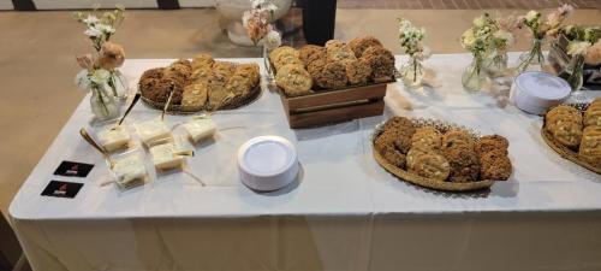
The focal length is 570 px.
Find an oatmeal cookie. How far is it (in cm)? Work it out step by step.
Position in the image: (432, 166)
Edges: (409, 168), (450, 169)
Size in pixels = sqrt((450 - 409)^2 + (169 - 168)^2) = 41 px
Actual size ≈ 9.5 cm
Depth = focal length * actual size / size in pixels = 570 * 9.5 / 41 = 132.1 cm
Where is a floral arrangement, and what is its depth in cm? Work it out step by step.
Position in the image: (101, 62)
Edges: (101, 15), (102, 118)
Size in pixels = sqrt((102 - 101)^2 + (118 - 15)^2) = 103 px
Actual size ≈ 28.0 cm
Depth = focal length * actual size / size in pixels = 570 * 28.0 / 103 = 155.0 cm
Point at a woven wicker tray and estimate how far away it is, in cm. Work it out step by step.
Position in the image: (421, 178)
Edges: (372, 140), (492, 184)
Size in pixels = sqrt((492 - 372)^2 + (184 - 140)^2) = 128 px
Actual size ≈ 30.4 cm
Depth = focal length * actual size / size in pixels = 570 * 30.4 / 128 = 135.4 cm
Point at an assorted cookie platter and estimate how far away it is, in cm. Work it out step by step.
Position in the image: (440, 154)
Edges: (373, 142), (512, 168)
Size in pixels = sqrt((512 - 373)^2 + (168 - 142)^2) = 141 px
Actual size ≈ 33.9 cm
Depth = focal length * actual size / size in pixels = 570 * 33.9 / 141 = 137.0 cm
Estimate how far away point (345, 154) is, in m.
1.450
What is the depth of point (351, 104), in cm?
153.7
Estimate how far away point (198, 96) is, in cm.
157.4
